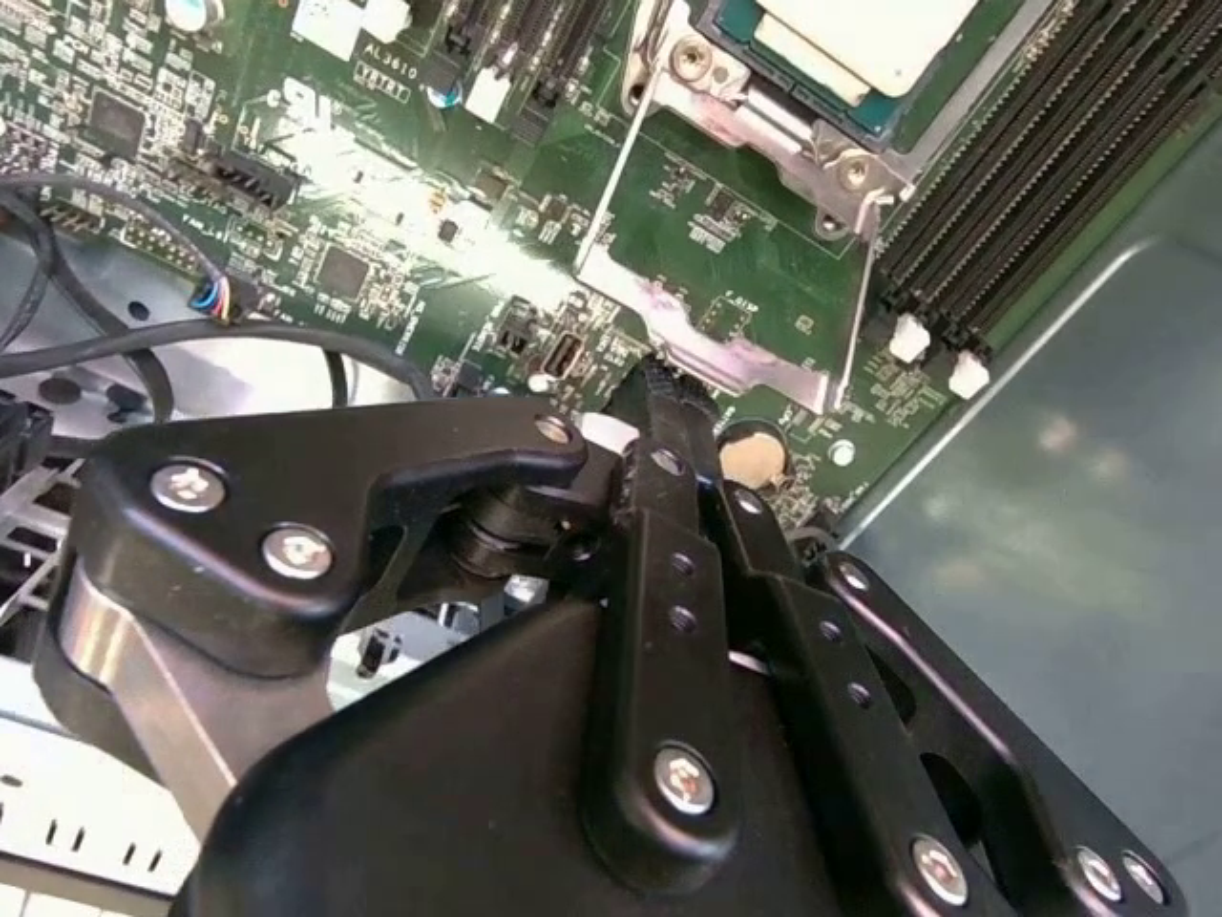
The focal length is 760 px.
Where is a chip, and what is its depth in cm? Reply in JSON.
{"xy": [340, 272], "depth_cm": 19.4}
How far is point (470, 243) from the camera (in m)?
0.190
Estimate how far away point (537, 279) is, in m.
0.195
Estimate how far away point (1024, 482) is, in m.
0.183
